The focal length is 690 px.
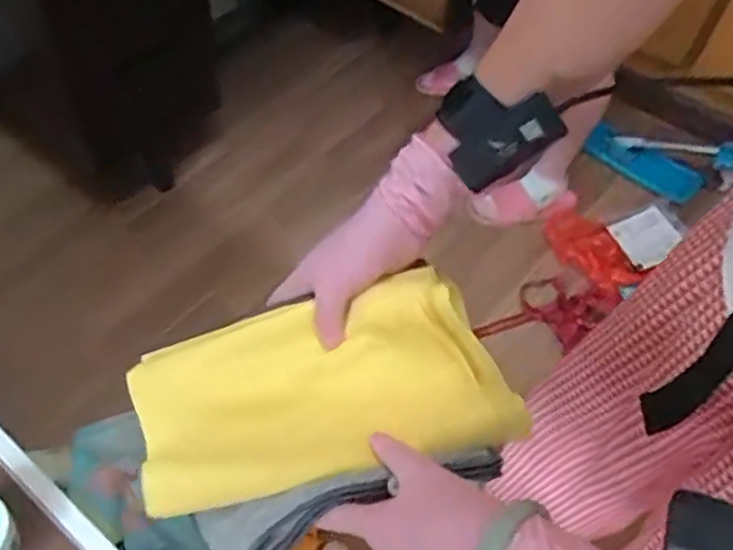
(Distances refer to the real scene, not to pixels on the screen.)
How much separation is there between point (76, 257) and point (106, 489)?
0.73m

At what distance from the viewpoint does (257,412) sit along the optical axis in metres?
0.52

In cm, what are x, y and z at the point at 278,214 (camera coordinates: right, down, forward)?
(-22.7, -15.2, 175.2)

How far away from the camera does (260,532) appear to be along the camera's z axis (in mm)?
459

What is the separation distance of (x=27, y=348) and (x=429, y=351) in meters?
1.27

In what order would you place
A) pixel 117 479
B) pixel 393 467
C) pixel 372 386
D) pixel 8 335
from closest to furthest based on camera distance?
pixel 393 467
pixel 372 386
pixel 117 479
pixel 8 335

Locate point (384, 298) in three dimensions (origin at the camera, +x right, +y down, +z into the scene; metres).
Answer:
(0.013, 0.018, 0.525)

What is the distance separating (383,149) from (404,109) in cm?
12.4

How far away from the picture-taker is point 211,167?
1.77 metres

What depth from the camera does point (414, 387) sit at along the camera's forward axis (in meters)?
0.52

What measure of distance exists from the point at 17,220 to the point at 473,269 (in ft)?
3.46

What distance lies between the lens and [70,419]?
121.3 cm

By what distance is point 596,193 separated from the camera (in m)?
1.70

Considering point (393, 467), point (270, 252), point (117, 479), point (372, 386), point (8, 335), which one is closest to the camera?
point (393, 467)

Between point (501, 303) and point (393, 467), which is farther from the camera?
point (501, 303)

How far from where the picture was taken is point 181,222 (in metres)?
1.68

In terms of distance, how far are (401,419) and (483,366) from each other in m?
0.07

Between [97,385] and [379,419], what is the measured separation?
2.988 ft

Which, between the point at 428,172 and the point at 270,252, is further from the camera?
the point at 270,252

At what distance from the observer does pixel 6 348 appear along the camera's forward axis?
1.48 meters

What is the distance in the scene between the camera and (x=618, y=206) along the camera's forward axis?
1.72 metres

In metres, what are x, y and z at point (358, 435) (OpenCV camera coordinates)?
(-0.007, 0.117, 0.495)

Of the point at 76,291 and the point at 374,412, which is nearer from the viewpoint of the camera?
the point at 374,412
